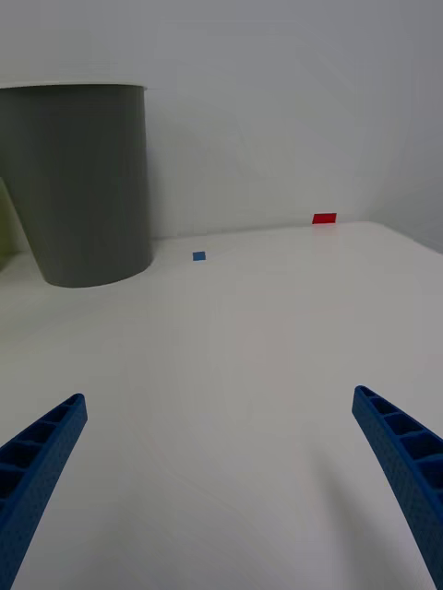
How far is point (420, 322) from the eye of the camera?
350mm

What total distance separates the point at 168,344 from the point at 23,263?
35.8cm

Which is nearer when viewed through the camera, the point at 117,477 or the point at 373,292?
the point at 117,477

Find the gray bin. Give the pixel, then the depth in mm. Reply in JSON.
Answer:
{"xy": [77, 180], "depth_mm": 406}

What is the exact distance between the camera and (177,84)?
0.534 m

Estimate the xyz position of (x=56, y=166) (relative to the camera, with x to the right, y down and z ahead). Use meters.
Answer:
(-0.178, -0.142, 0.392)

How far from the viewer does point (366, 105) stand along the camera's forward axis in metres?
0.585

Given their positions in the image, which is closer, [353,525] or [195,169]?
[353,525]

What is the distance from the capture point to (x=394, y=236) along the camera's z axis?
585mm

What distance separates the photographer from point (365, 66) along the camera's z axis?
0.557 m

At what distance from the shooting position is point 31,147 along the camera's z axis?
1.247 ft

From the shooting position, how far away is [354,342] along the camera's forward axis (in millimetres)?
326

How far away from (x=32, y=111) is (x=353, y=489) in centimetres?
42.5

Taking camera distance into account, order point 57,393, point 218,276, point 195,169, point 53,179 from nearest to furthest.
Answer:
point 57,393 < point 53,179 < point 218,276 < point 195,169

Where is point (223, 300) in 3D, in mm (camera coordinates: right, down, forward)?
(4, 6, 414)

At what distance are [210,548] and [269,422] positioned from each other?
0.290 ft

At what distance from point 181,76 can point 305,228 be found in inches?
12.46

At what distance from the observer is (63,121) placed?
37.1 cm
